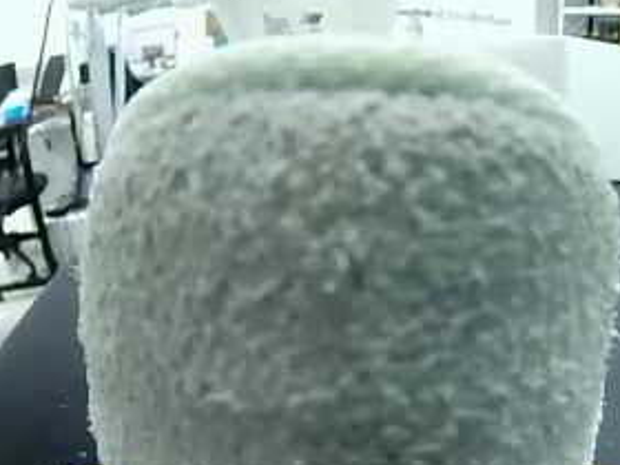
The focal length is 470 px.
1. Give the 3D distance separating the surface at (426, 56) and the surface at (324, 242).
22 millimeters.
2. From where the camera stands, is the surface at (60, 169) or the surface at (16, 375) closer?
1: the surface at (60, 169)
2: the surface at (16, 375)
2
3. How far does the camera sit from the surface at (45, 273)?
1: 3229 millimeters
2: 1871 millimeters
2
